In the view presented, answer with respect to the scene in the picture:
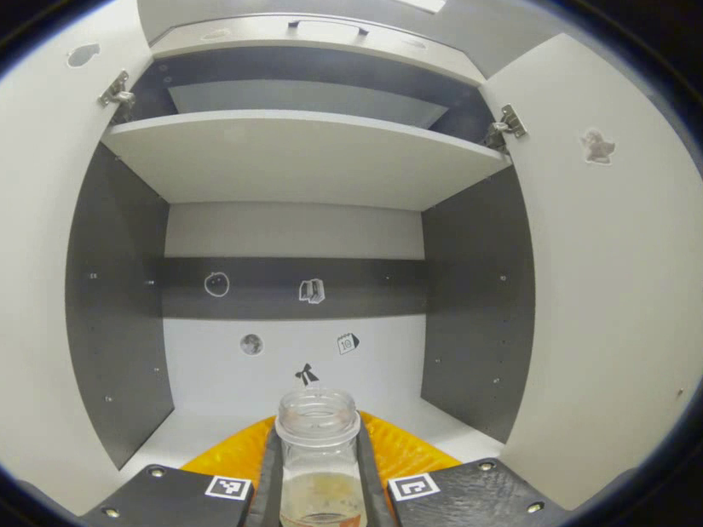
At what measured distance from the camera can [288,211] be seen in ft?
1.573

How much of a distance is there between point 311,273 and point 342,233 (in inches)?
4.08

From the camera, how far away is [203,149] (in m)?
0.261

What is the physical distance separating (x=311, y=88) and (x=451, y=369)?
581 mm

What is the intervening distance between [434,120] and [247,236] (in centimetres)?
43.2

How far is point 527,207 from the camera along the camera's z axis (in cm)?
27.9

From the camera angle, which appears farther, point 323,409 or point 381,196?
point 381,196

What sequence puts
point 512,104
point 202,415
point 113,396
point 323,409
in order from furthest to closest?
point 202,415
point 512,104
point 113,396
point 323,409

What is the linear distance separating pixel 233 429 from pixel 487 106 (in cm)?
72.1

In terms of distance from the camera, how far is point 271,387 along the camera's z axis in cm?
42.3

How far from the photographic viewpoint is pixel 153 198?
0.347 m

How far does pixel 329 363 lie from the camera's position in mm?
460

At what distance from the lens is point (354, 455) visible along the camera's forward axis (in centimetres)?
8.6

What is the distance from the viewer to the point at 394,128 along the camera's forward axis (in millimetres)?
262

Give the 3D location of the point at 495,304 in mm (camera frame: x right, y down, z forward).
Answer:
(207, 62, 346)

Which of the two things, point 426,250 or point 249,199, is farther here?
point 426,250

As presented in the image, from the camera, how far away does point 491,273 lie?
1.178 ft

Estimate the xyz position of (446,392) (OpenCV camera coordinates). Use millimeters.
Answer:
(182, 263, 429)

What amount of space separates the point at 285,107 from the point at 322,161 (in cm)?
18.7

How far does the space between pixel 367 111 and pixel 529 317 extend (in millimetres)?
444

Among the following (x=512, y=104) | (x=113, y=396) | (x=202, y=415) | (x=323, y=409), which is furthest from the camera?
(x=202, y=415)

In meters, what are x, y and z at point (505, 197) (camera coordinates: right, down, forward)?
(0.215, -0.105, 0.323)
